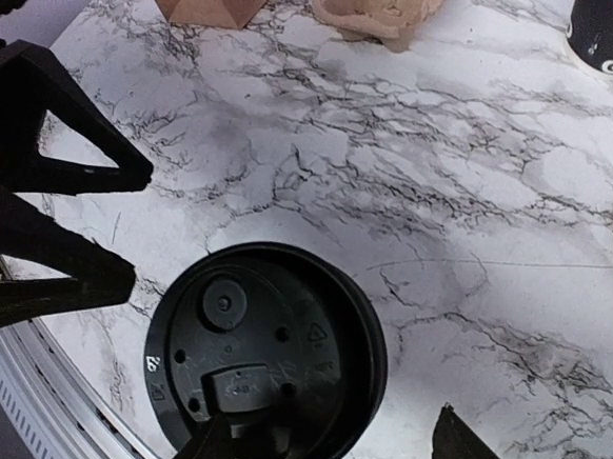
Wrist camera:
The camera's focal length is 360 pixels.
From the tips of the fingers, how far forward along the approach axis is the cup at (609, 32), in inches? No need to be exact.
Around 7 in
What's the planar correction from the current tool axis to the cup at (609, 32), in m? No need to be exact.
Right 0.22 m, then up 0.16 m
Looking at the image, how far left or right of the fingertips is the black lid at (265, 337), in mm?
Left 22 mm
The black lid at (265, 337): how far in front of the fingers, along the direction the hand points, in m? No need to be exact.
Around 0.03 m
